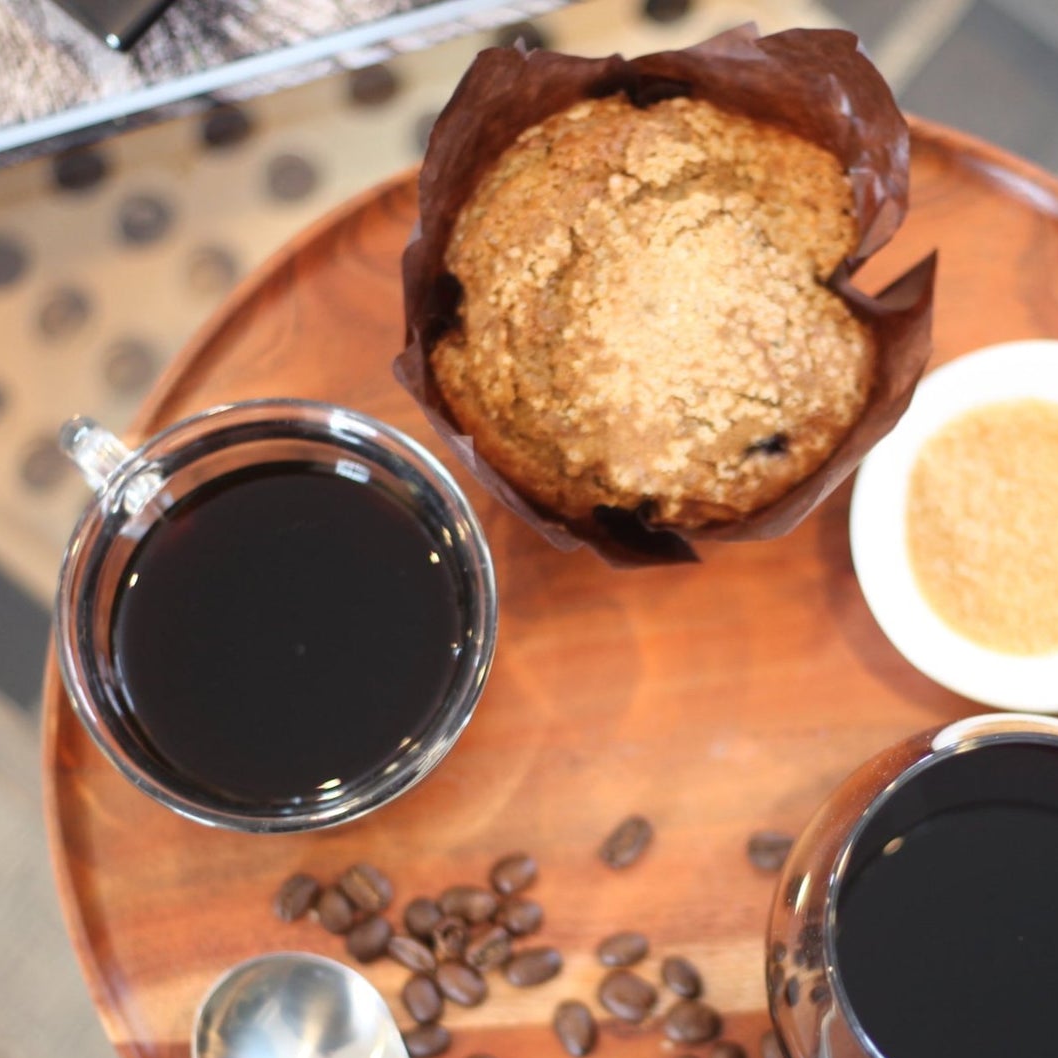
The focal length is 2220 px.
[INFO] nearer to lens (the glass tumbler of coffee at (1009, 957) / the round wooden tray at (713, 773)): The glass tumbler of coffee.
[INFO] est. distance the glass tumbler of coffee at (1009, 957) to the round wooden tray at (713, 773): 10.7 centimeters.
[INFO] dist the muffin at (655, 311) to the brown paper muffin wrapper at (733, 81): 5.5 centimeters.
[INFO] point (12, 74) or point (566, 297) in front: Point (566, 297).
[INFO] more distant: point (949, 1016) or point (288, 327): Point (288, 327).
